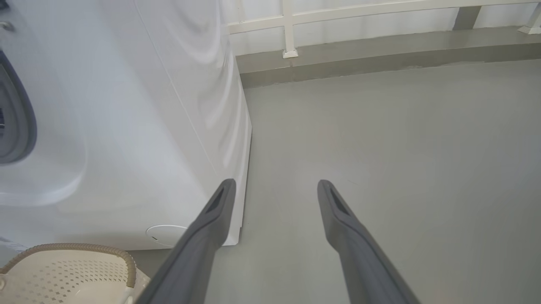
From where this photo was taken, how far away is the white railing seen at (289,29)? It's about 96.2 centimeters away.
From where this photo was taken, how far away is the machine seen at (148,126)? It's about 21.6 centimeters away.
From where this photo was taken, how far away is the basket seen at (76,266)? It's about 39.0 centimeters away.
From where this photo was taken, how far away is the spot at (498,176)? It's about 48.3 centimeters away.
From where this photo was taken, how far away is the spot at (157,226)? It's about 37.4 centimeters away.
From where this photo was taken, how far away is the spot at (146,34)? It's about 19.6 centimeters away.
